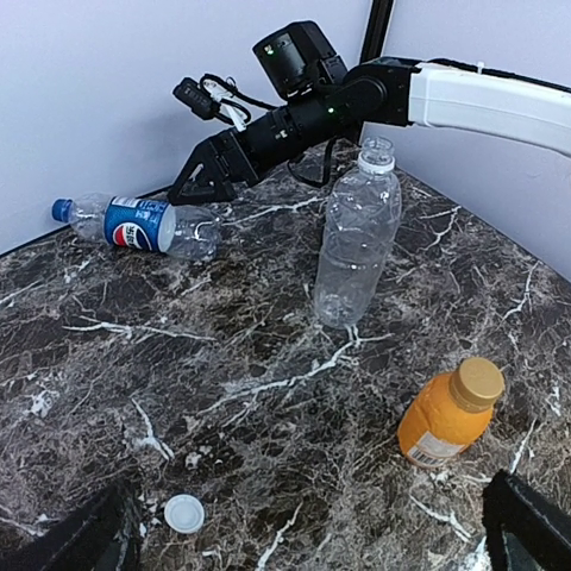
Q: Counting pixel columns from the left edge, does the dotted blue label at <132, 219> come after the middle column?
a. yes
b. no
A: b.
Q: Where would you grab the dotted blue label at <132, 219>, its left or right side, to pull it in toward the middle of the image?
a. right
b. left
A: a.
